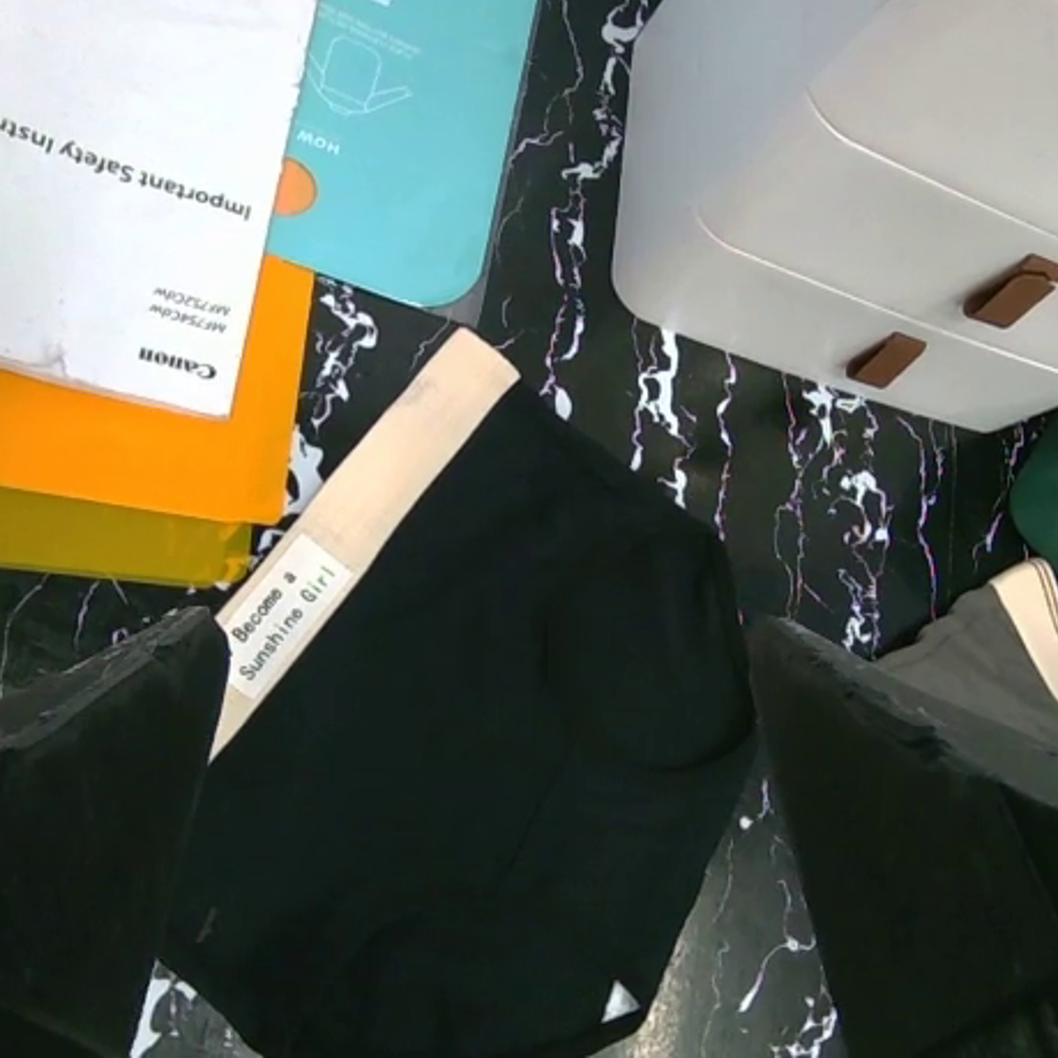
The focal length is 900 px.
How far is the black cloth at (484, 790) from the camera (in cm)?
39.0
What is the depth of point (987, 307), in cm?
39.2
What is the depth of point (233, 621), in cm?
35.5
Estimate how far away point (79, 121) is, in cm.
36.2
